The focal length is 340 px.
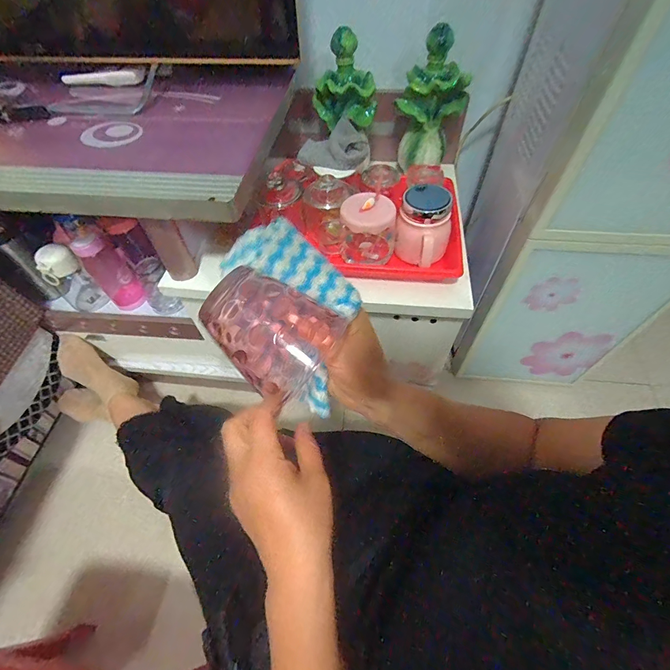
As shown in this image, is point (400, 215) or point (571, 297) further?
point (571, 297)

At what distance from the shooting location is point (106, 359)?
2.837ft

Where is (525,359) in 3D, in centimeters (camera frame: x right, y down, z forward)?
(46.3, 6.0, 83.5)

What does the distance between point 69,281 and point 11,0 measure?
0.50 metres

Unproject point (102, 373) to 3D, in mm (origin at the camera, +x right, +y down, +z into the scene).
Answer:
(-558, 93, 823)

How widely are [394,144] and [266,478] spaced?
0.81m

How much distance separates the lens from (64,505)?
810mm

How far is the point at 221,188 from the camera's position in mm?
456

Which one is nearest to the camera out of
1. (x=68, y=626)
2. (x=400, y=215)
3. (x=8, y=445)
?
(x=400, y=215)

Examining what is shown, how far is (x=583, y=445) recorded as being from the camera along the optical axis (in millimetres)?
303

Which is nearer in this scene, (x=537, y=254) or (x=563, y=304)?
(x=537, y=254)

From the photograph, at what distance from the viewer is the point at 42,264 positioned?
0.67 m

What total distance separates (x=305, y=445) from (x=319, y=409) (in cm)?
4.2

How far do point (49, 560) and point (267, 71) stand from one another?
1.12 m

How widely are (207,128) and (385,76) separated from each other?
41.8cm

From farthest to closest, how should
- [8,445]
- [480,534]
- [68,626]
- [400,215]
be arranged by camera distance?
[8,445]
[68,626]
[400,215]
[480,534]

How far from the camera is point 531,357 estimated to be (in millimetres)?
824

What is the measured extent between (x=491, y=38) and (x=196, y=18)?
0.51 meters

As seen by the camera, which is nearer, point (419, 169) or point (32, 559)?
point (419, 169)

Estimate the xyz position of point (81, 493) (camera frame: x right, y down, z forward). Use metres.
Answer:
(-0.621, 0.388, 0.839)

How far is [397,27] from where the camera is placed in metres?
0.64

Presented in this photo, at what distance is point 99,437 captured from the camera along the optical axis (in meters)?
0.87

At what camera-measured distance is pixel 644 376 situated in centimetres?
92.2
